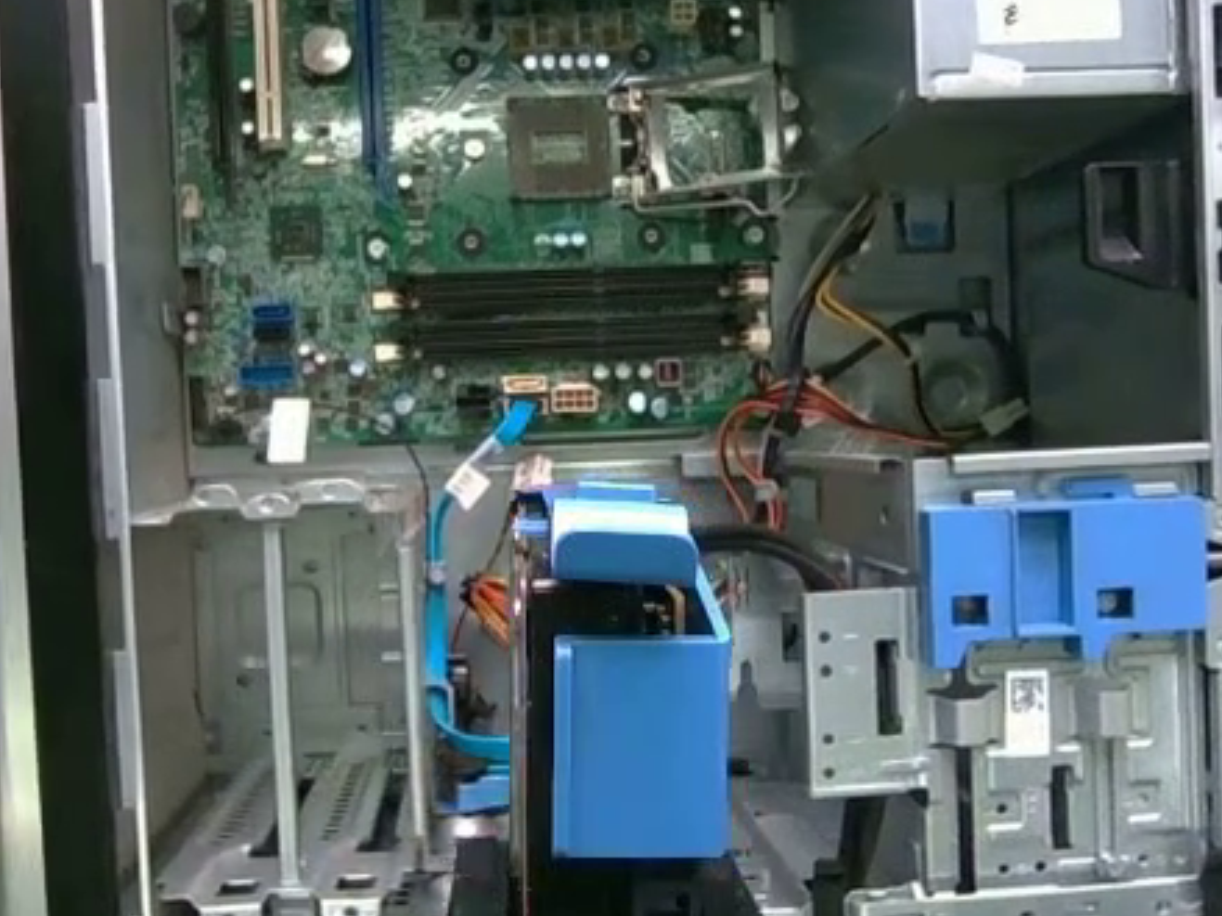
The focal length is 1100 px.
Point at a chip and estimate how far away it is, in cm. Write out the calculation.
Location: (560, 137)
Endpoints: (510, 148), (611, 148)
Size in the image = 611 - 510 = 101 px
Actual size ≈ 4.1 cm
Depth = focal length × actual size / size in the image = 1100 × 4.1 / 101 = 44.7 cm
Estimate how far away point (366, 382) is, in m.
0.454
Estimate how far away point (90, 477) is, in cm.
29.8
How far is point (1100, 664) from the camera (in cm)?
32.3
